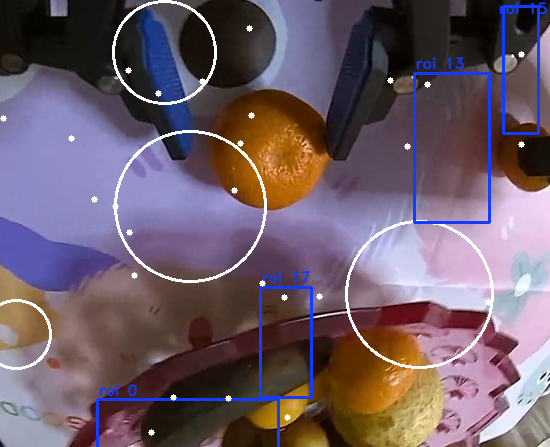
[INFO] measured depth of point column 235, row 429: 7.0 inches
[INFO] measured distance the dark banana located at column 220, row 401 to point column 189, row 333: 2.4 inches
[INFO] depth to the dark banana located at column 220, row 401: 5.1 inches
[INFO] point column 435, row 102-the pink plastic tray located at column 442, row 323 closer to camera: The pink plastic tray located at column 442, row 323
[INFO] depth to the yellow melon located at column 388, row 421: 5.5 inches
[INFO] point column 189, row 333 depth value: 7.3 inches
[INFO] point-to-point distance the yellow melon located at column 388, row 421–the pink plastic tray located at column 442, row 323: 2.3 inches
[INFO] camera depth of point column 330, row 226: 6.8 inches
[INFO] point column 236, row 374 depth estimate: 5.1 inches
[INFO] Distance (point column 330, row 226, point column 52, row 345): 7.1 inches
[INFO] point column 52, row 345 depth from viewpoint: 6.8 inches
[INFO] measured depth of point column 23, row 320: 6.4 inches
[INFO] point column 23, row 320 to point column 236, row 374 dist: 5.4 inches
